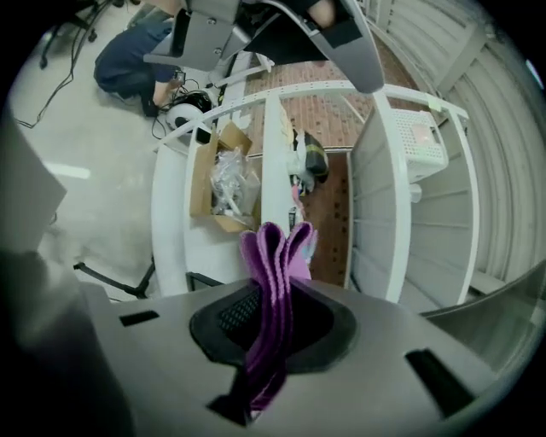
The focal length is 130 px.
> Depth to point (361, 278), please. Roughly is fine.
0.64 meters
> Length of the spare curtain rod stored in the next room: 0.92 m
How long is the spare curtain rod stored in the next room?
The spare curtain rod is 0.92 m long.
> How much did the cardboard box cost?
Can't tell from the photo
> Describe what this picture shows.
A fisheye view from a gripper shows a purple cloth in front of a white-framed shelf or table with an open cardboard box of clear plastic on it, while a person in dark clothes crouches on the pale floor in the background.
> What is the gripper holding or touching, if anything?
A folded purple cloth
